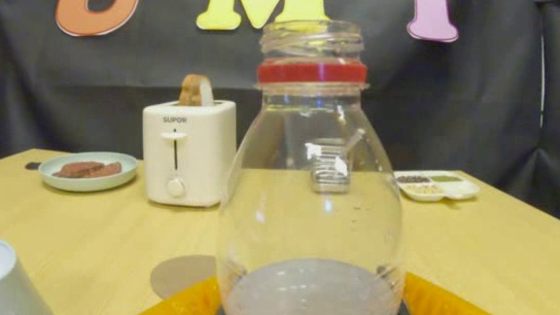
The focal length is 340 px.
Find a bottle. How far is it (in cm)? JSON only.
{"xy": [312, 268], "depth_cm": 8.5}
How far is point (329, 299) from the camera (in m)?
0.085
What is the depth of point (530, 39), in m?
0.865
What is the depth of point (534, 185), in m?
0.918
